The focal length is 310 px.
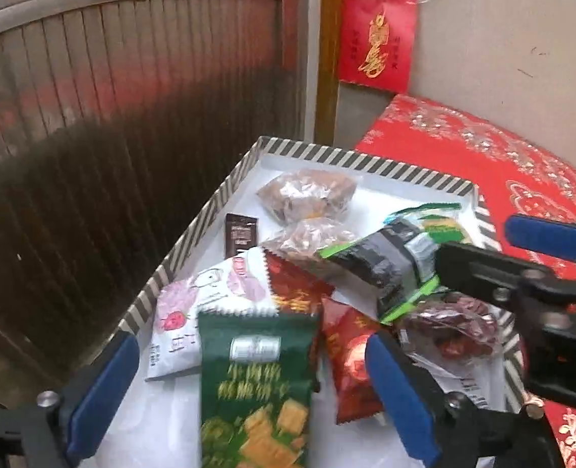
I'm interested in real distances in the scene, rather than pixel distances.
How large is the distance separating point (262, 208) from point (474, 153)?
380mm

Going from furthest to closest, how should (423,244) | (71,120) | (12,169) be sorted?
1. (71,120)
2. (12,169)
3. (423,244)

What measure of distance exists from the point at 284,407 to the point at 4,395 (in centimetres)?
35.2

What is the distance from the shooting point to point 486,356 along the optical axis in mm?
120

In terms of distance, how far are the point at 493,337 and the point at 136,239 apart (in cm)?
39.1

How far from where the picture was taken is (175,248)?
0.177m

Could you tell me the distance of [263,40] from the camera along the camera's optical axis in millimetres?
467

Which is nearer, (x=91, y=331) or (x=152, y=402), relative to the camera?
(x=152, y=402)

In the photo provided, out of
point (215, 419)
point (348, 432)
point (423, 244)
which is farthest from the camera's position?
point (423, 244)

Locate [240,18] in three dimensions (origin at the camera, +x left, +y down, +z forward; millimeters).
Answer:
(62, -336, 392)

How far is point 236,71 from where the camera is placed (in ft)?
1.440

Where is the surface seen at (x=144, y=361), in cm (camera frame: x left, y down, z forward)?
(8.0, 7.2, 15.0)

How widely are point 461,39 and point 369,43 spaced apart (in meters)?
0.222

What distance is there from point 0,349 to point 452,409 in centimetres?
37.2

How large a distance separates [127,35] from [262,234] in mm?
258

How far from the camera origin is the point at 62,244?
0.263m

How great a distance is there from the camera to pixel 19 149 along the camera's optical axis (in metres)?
0.189

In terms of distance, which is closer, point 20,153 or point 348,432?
point 348,432

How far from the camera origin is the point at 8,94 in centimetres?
15.9

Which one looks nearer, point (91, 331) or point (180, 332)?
point (180, 332)

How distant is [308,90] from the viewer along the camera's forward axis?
66.9cm

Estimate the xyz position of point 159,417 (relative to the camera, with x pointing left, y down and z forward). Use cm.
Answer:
(6.4, 9.5, 12.9)

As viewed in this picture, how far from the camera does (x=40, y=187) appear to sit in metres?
0.222
